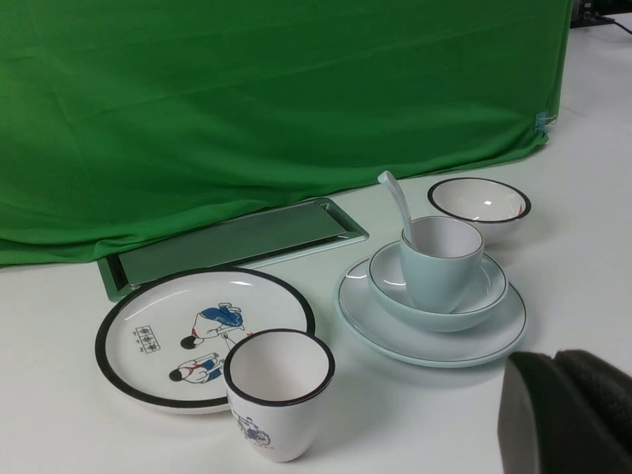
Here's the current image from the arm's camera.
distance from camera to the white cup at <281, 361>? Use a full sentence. Measured from the camera, the white cup at <281, 361> is 44.9 cm away.
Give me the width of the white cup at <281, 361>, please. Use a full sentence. A gripper closing on the white cup at <281, 361> needs an opening of about 6.8 cm.
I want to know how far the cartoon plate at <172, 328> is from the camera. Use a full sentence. The range from the camera to the cartoon plate at <172, 328> is 55.8 cm.
